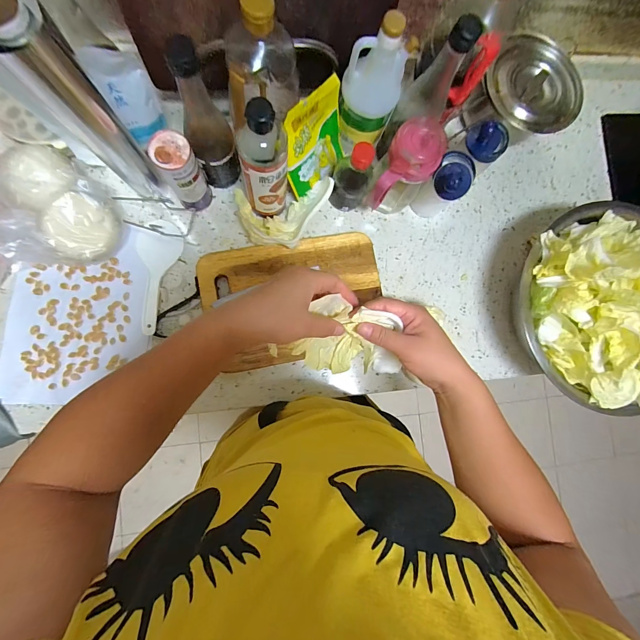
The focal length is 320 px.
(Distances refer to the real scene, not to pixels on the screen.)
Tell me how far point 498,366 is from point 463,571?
479 millimetres

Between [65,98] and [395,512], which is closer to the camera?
[395,512]

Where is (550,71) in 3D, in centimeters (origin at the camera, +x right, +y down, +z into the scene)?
(39.0, -42.0, 54.6)

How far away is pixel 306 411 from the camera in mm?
410

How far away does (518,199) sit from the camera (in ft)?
2.086

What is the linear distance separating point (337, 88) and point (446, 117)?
0.673ft

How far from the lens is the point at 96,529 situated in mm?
255

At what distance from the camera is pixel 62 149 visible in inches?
18.81

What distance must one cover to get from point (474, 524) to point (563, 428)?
1.612 meters

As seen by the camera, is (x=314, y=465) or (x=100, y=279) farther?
(x=100, y=279)

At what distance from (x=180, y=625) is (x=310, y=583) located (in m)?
0.069

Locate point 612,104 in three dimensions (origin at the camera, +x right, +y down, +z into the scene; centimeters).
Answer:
(62.2, -45.9, 68.9)

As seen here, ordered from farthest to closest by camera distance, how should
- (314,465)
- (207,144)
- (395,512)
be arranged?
(207,144), (314,465), (395,512)

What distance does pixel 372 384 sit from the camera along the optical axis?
571mm

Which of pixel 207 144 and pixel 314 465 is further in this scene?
pixel 207 144

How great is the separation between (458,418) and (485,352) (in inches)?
12.50

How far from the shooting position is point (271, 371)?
0.547 meters

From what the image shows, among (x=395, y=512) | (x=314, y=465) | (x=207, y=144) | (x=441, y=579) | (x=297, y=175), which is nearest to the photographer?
(x=441, y=579)

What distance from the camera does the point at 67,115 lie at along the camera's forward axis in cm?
35.8

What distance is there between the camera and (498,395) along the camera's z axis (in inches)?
57.16

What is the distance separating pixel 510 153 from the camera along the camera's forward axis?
64.0 cm

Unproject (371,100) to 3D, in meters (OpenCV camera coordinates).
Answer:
(0.077, -0.327, 0.482)

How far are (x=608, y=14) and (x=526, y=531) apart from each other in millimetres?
823
